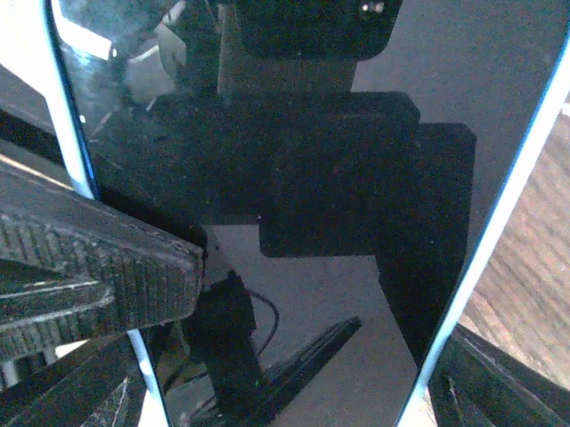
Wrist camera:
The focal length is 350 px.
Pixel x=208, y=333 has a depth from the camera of 7.9 centimeters.
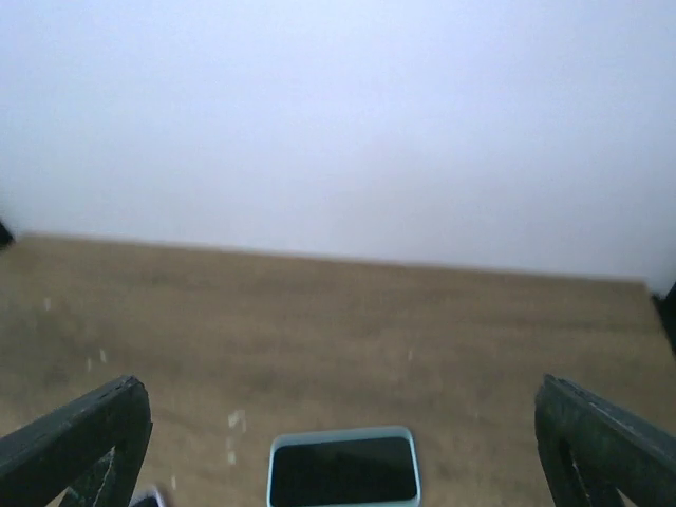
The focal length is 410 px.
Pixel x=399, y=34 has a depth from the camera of 42.5 centimeters.
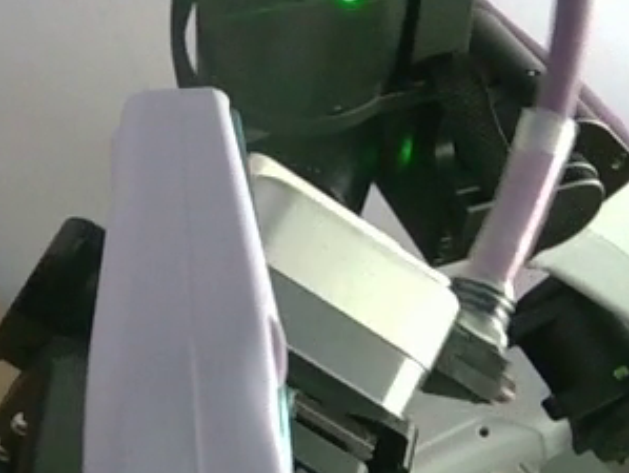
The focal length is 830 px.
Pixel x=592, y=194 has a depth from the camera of 26.7 centimeters.
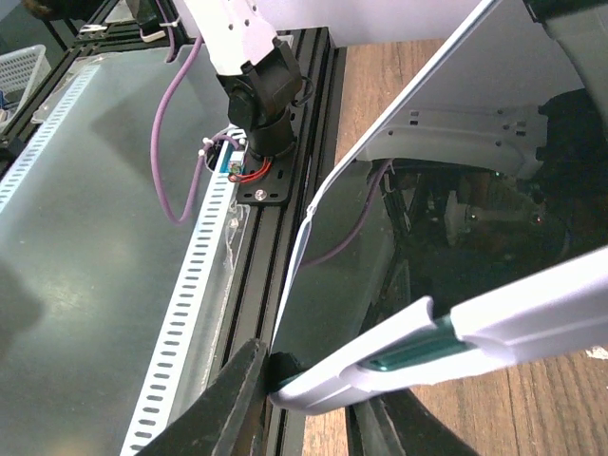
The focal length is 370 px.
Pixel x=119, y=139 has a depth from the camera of 60.9 centimeters.
